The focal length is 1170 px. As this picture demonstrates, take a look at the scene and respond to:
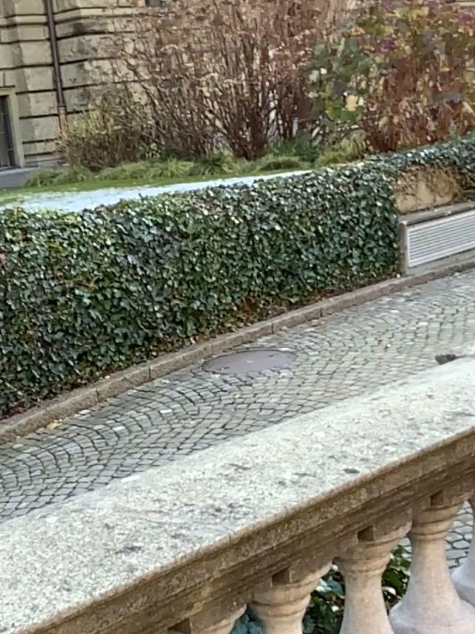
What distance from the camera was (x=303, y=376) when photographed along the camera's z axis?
260cm

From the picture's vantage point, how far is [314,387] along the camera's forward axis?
2469 mm

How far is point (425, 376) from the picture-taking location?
2.51 metres

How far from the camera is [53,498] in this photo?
5.82ft

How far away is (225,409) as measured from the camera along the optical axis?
2.31 m
